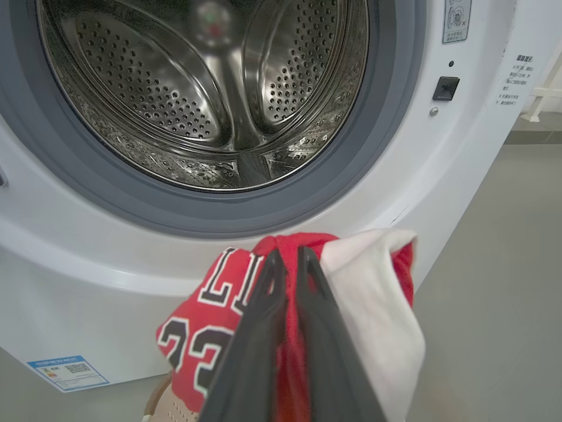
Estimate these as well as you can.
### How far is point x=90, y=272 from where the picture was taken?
29.0 cm

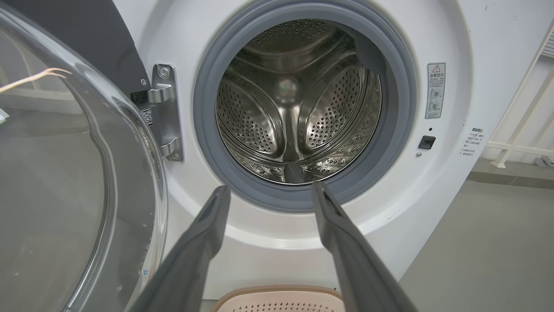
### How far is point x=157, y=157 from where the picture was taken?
14.9 cm

